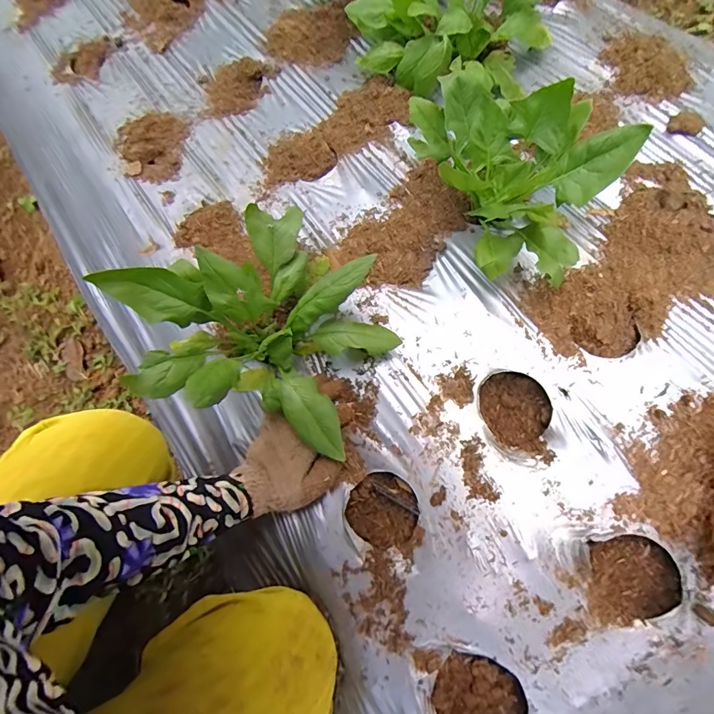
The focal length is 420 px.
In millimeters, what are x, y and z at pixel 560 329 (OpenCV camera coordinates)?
(227, -31, 474)

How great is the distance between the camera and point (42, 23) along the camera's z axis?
2.617ft

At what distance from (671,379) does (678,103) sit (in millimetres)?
387

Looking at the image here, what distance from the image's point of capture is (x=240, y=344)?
0.515m

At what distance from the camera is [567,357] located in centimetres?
46.7

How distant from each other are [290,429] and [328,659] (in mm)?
233

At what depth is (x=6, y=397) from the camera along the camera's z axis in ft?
2.576

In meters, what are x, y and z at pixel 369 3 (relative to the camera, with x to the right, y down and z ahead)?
(0.018, -0.511, 0.610)

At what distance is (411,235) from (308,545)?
1.294 feet

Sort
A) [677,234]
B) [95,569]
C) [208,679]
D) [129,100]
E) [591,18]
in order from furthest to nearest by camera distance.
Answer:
[129,100], [591,18], [677,234], [208,679], [95,569]

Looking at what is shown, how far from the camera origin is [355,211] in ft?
1.893

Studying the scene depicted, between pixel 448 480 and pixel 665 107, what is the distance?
0.563 m

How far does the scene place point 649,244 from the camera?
0.487 meters

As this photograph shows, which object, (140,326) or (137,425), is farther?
(140,326)

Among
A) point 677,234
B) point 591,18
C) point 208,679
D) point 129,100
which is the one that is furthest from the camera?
point 129,100

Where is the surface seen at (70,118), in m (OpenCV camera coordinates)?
(-0.517, -0.431, 0.757)

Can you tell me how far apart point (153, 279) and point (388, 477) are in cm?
32.9

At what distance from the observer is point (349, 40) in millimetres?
693

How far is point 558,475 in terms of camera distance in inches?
17.20

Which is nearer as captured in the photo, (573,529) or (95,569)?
(95,569)

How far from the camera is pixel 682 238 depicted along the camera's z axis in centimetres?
47.9

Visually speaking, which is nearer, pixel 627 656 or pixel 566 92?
pixel 627 656

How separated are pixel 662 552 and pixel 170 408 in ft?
2.020
